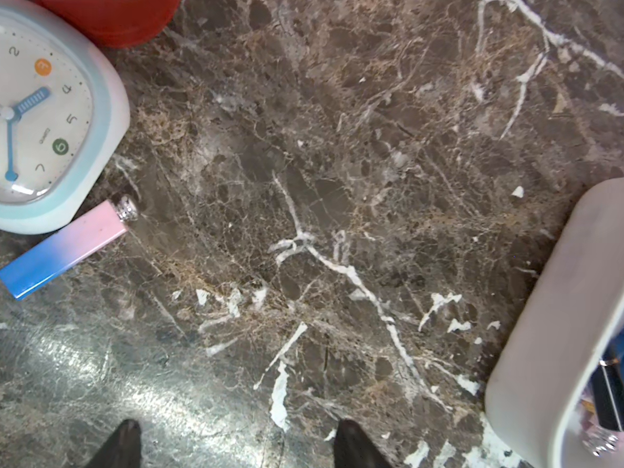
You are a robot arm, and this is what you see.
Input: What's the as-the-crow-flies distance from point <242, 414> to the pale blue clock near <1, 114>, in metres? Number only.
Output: 0.221
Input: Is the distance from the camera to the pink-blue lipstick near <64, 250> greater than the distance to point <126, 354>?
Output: No
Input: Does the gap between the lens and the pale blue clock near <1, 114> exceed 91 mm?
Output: Yes
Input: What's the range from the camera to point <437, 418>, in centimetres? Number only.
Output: 31.0
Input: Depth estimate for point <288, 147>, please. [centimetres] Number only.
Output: 24.0
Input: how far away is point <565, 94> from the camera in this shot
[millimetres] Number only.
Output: 334
